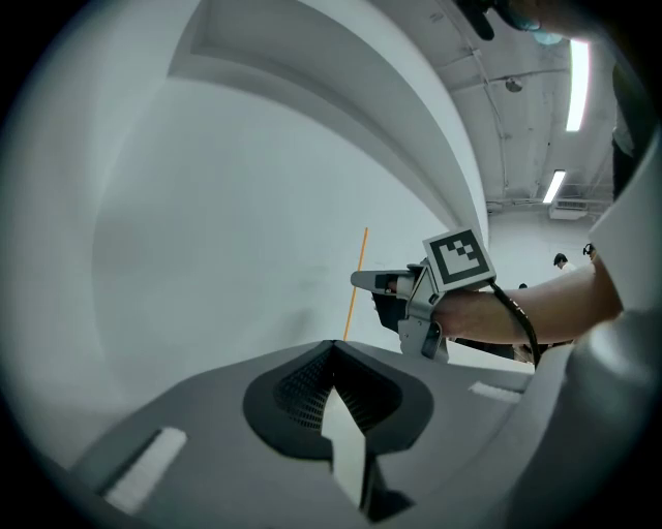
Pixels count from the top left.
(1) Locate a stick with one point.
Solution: 362,253
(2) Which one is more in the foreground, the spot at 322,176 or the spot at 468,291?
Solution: The spot at 468,291
